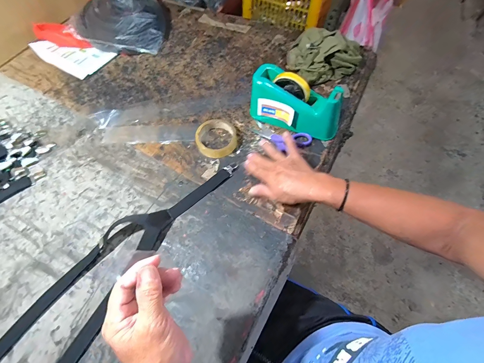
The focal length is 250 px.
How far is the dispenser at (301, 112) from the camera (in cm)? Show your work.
Edge pixels: (251, 88), (340, 115)
Actual size: about 20.5 cm
Apparent size = sqrt((340 - 251)^2 + (115 - 88)^2) = 93 px
Distance from the camera = focal length * actual size / apparent size = 250 * 20.5 / 93 = 55.1 cm
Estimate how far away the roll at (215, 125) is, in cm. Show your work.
Edge pixels: (195, 139), (238, 139)
Actual size: about 9.8 cm
Apparent size = 238 - 195 = 43 px
Distance from the camera = focal length * actual size / apparent size = 250 * 9.8 / 43 = 57.0 cm
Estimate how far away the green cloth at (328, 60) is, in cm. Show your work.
Edge pixels: (286, 56), (361, 56)
Actual size: about 19.2 cm
Apparent size = 361 - 286 = 75 px
Distance from the camera = focal length * actual size / apparent size = 250 * 19.2 / 75 = 64.0 cm
